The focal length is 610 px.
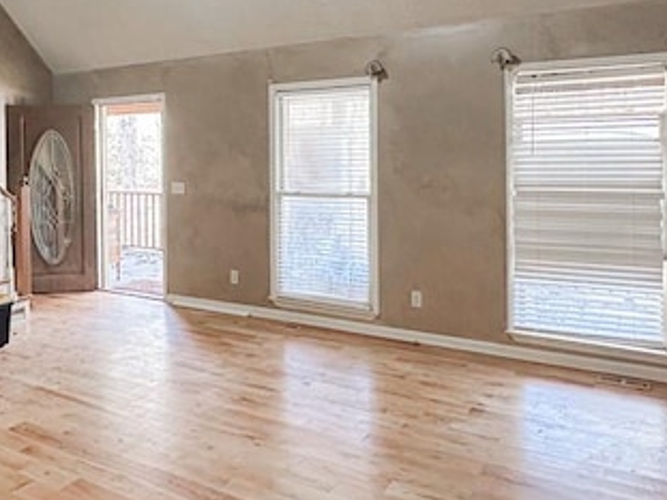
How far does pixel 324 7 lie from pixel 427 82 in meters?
0.99

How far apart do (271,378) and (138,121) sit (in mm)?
4993

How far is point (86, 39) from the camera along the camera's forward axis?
569 cm

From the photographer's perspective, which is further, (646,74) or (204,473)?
(646,74)

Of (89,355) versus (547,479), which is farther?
(89,355)

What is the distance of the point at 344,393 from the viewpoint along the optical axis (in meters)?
3.97

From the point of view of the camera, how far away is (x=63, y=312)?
18.1 feet

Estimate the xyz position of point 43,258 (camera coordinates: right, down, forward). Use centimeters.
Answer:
(-309, 10, 616)

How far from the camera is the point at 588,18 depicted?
4222 mm

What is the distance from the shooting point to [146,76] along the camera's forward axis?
229 inches

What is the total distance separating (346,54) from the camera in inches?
194

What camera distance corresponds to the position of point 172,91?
18.8 feet

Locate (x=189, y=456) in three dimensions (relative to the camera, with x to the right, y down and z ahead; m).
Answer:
(-0.73, 0.99, 3.10)

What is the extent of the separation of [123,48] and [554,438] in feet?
15.9

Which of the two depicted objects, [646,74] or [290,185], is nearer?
[646,74]

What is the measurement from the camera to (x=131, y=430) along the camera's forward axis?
3322mm

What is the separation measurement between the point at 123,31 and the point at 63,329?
282cm

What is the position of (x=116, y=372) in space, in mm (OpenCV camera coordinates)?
(-1493, 820, 4132)

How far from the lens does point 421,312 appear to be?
5.01m

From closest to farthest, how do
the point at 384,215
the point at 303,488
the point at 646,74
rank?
the point at 303,488, the point at 646,74, the point at 384,215

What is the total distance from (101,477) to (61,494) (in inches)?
8.0

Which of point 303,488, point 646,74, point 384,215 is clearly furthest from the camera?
point 384,215

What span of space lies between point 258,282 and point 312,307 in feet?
1.84
